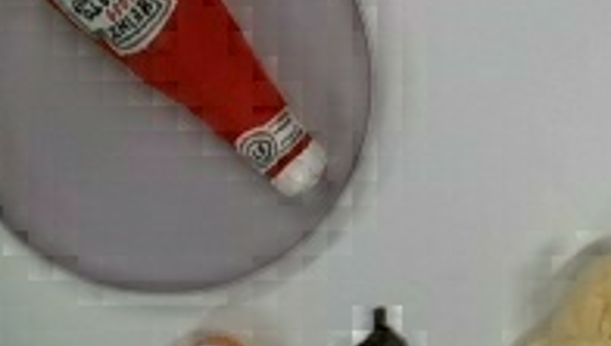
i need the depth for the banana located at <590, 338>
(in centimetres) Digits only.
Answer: 53.0
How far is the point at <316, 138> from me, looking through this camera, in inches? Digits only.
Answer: 21.0
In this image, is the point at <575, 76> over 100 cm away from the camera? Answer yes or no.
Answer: No.
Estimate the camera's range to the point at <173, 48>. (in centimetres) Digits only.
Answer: 49.6
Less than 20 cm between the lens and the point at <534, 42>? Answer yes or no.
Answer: No.
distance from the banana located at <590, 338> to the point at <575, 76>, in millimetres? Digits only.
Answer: 148
